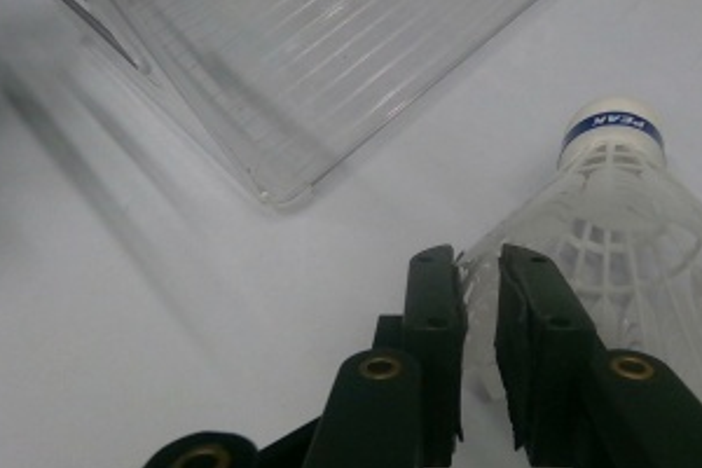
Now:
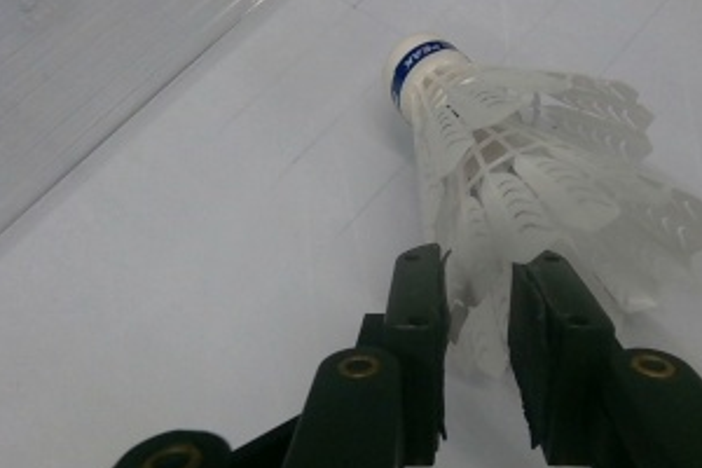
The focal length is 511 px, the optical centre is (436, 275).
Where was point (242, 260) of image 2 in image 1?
[682, 122]
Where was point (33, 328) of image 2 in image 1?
[464, 180]
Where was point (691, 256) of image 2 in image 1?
out of view
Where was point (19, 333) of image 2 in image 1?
[450, 184]
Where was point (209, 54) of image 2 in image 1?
out of view
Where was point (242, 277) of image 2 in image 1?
[687, 136]
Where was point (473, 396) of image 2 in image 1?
out of view
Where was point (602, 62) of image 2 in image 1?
out of view
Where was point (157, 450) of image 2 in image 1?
on the gripper
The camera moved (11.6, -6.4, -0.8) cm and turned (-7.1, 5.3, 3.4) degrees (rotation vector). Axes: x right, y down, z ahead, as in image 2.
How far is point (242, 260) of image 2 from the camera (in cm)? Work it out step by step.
In image 1: (682, 122)
Lens distortion: small
Corrected for the turn = (682, 122) rotated by (7.1, -5.3, -3.4) degrees = (625, 44)
Shift in x = 625 - 242 = 383 px
Pixels from centre = 625 - 436 = 189 px
Depth = (focal length · move right - pixels from centre · move ahead) / shift = (511 · 11.6 - 189 · (-0.8)) / 383 = (5927.6 - (-151.2)) / 383 = 6078.8 / 383 = 15.9 cm
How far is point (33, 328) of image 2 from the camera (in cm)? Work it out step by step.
In image 1: (464, 180)
Lens distortion: small
Corrected for the turn = (464, 180) rotated by (7.1, -5.3, -3.4) degrees = (409, 112)
Shift in x = 409 - 33 = 376 px
Pixels from centre = 409 - 436 = -27 px
Depth = (focal length · move right - pixels from centre · move ahead) / shift = (511 · 11.6 - (-27) · (-0.8)) / 376 = (5927.6 - 21.6) / 376 = 5906 / 376 = 15.7 cm
